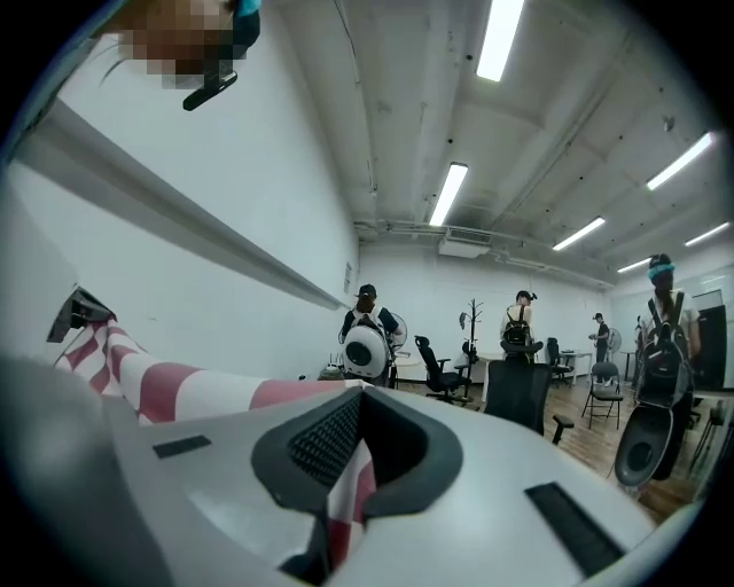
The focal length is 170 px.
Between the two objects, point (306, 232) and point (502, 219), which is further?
point (502, 219)

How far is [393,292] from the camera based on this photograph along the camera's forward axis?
3664 millimetres

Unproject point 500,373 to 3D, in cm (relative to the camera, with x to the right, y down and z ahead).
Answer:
(106.3, 56.0, 111.7)

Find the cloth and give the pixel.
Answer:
(345, 506)

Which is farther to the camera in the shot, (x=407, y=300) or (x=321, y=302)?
(x=407, y=300)

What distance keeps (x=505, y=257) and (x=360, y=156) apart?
11.117ft

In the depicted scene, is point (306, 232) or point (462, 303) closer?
point (306, 232)

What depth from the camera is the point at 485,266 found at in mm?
3494

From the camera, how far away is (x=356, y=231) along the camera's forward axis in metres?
3.423

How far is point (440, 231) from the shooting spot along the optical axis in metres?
3.168

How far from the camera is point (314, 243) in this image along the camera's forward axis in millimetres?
1672

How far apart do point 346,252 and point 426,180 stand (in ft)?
5.526

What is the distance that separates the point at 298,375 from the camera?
1847mm

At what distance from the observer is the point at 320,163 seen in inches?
59.29

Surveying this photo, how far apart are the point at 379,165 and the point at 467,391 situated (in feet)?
12.244

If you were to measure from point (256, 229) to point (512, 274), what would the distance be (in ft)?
15.782

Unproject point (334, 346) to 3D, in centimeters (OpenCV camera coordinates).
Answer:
(-59.9, 82.1, 313.4)

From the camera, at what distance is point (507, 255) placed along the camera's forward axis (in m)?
2.988
